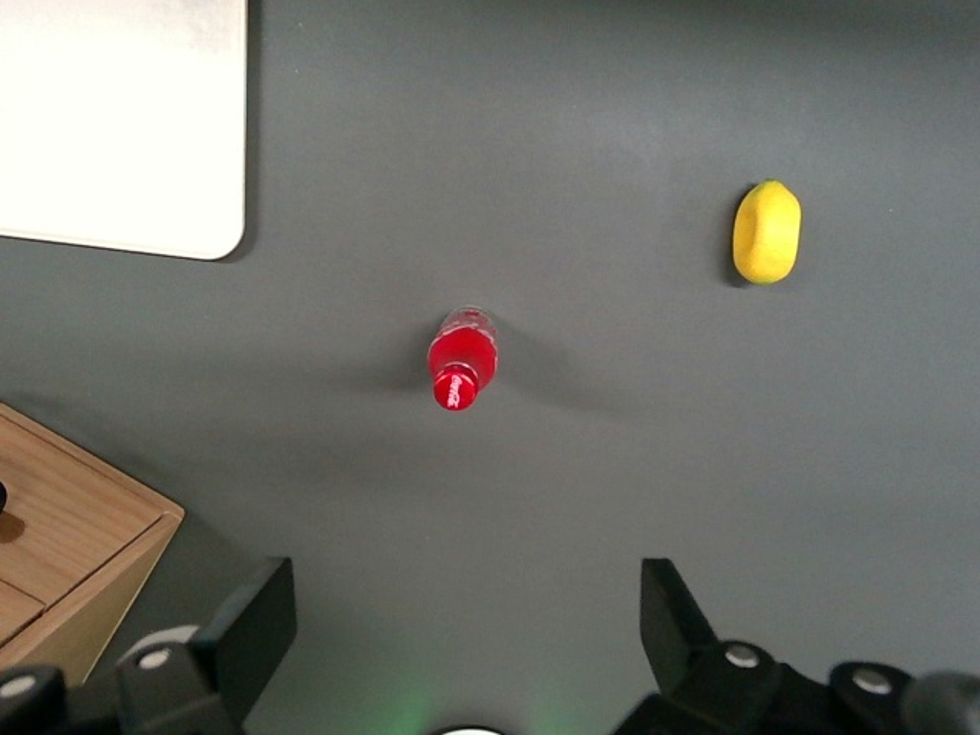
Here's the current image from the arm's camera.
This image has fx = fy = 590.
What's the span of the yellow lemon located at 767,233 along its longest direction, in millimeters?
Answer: About 86 millimeters.
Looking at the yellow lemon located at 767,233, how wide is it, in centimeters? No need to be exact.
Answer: About 6 centimeters across.
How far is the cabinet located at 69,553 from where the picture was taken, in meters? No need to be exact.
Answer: 0.48 meters or so.
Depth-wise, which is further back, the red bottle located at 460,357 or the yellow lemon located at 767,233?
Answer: My answer is the yellow lemon.
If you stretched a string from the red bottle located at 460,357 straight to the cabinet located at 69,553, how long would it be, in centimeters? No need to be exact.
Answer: About 37 centimeters, straight-line.
